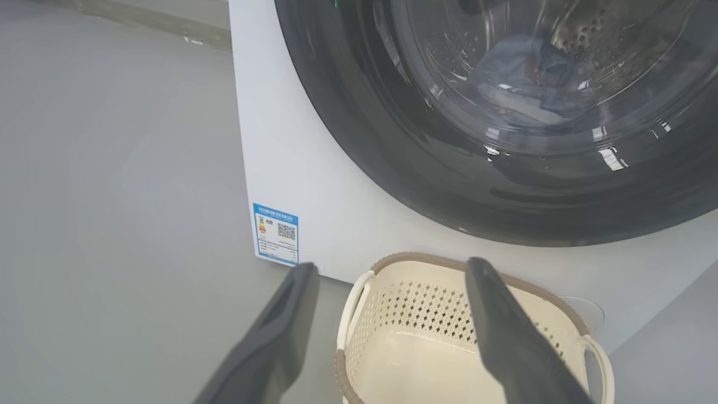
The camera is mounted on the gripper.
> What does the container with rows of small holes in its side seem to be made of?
Plastic
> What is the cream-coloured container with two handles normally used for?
It is normally used for holding and carrying things such as laundry.
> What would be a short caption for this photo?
Laundry basket below a front-loading washer
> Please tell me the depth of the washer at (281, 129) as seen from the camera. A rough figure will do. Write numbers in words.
Forty-six centimetres
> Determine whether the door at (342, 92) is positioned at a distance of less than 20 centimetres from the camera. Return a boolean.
False
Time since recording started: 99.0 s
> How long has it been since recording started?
99.0 s
